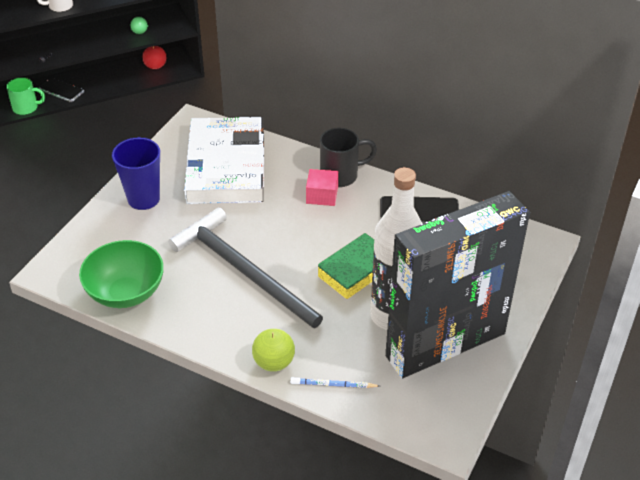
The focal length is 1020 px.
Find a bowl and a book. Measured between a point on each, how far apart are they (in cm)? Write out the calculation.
Bowl: pixel (122, 273), depth ≈ 171.3 cm
Book: pixel (225, 161), depth ≈ 187.2 cm
Offset across the image ≈ 25.6 cm
Depth offset = 187.2 − 171.3 = 15.9 cm
Distance = √(offset across the image² + depth offset²) = √(25.6² + 15.9²) = 30.1 cm
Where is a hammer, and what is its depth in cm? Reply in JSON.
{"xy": [242, 264], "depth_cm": 170.3}
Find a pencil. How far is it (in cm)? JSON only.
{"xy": [332, 383], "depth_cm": 155.0}
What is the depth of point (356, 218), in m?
1.816
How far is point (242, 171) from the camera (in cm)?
185.3
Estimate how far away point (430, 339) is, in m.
1.530
